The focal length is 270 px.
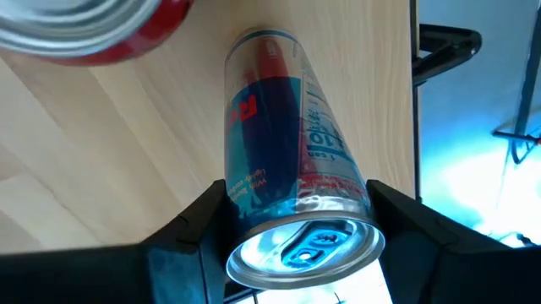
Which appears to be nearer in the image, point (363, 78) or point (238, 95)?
point (238, 95)

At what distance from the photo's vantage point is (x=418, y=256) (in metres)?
0.07

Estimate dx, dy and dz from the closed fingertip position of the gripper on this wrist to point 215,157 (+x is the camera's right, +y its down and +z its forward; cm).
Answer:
(-6.1, -1.3, 15.2)

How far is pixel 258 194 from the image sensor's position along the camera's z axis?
81 mm

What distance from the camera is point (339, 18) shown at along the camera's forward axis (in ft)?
0.58

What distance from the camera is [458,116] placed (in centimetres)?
133.8

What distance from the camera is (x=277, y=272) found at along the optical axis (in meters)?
0.10

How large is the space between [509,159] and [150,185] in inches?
78.92

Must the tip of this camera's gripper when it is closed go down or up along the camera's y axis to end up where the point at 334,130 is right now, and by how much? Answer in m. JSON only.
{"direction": "up", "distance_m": 0.027}

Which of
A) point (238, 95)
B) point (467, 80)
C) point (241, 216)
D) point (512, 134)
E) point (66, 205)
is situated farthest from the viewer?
point (512, 134)

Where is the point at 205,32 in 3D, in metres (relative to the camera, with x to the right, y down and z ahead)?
(-0.047, -0.091, 0.206)

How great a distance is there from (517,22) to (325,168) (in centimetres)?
157.5

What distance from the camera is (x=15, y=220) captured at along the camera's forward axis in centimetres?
25.0

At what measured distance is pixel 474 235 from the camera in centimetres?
6.5

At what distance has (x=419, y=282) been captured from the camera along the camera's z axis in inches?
2.80

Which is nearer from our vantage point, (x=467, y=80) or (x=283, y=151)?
(x=283, y=151)

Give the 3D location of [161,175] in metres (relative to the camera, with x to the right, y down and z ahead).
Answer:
(-0.102, 0.022, 0.258)

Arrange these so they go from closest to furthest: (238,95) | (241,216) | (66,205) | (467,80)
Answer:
(241,216) → (238,95) → (66,205) → (467,80)

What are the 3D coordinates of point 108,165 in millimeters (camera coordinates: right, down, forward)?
(-143, 12, 243)

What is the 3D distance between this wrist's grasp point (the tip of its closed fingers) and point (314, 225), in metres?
0.03

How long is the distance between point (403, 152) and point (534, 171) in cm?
209.8

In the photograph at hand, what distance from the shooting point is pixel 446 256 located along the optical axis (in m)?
0.06

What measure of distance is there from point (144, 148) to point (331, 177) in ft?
0.67

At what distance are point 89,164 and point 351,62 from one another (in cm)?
23.4

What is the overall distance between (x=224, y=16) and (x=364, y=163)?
16.8cm

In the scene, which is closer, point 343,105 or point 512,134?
point 343,105

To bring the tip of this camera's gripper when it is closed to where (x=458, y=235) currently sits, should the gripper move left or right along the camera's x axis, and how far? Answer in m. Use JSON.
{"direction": "right", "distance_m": 0.035}
